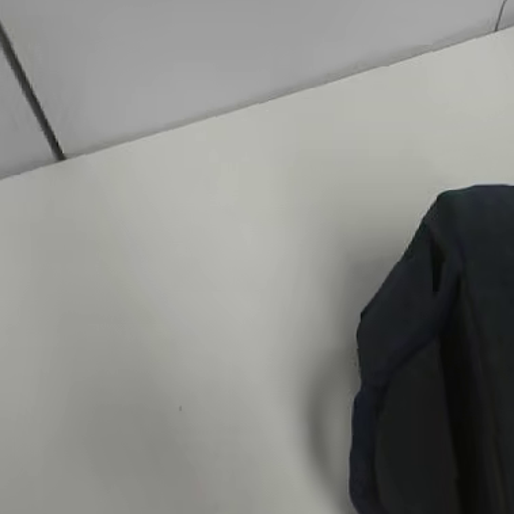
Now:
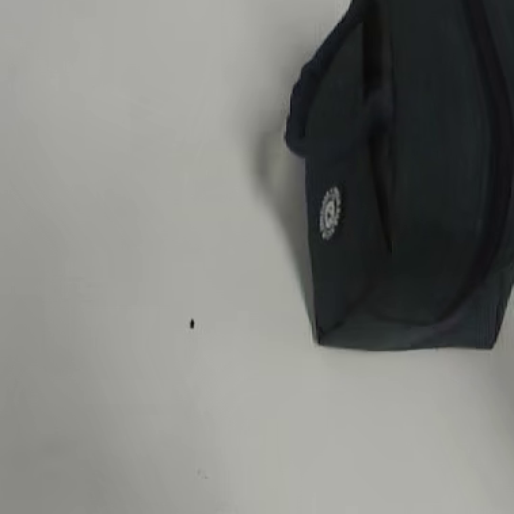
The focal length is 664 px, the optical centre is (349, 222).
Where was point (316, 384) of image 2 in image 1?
out of view
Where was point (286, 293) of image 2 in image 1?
out of view
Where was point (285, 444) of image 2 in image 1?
out of view
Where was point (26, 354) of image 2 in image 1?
out of view
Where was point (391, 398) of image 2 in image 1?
out of view
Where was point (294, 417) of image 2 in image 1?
out of view
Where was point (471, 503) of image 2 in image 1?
out of view
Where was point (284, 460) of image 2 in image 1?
out of view
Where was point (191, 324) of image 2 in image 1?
out of view
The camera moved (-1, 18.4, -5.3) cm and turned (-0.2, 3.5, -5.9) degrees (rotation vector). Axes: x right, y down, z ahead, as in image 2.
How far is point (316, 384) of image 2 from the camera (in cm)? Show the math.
Match in image 1: out of view, so can't triangulate
Depth ~ 41.0 cm
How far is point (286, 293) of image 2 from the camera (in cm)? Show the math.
Match in image 1: out of view, so can't triangulate
Depth ~ 43.5 cm
